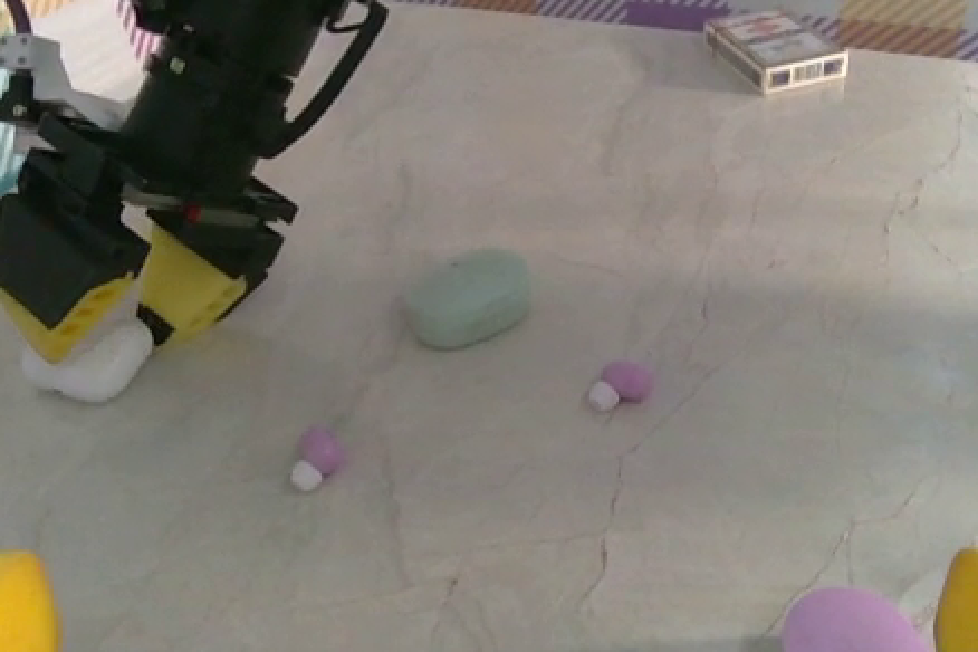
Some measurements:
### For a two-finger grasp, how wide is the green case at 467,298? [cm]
4.1 cm.

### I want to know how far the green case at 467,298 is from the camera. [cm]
39.8 cm.

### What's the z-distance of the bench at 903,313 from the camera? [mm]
392 mm.

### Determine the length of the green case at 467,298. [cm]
6.0 cm.

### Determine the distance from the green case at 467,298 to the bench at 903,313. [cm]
19.6 cm.

